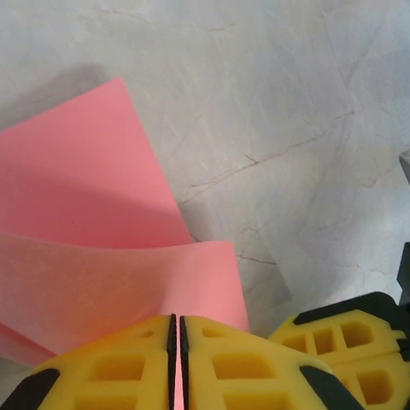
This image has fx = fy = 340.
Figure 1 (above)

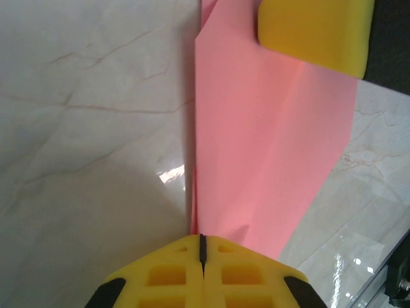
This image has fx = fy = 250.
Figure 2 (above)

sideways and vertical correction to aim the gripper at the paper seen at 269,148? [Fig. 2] Right by 0.029 meters and up by 0.026 meters.
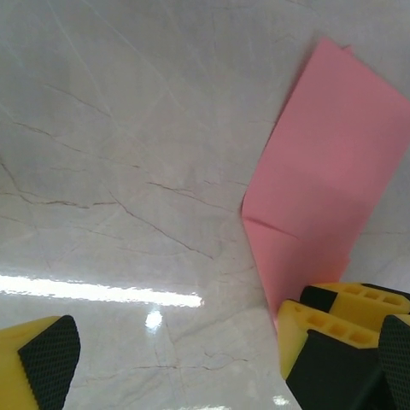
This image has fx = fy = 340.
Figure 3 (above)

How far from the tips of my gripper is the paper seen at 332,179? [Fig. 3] About 0.140 meters.
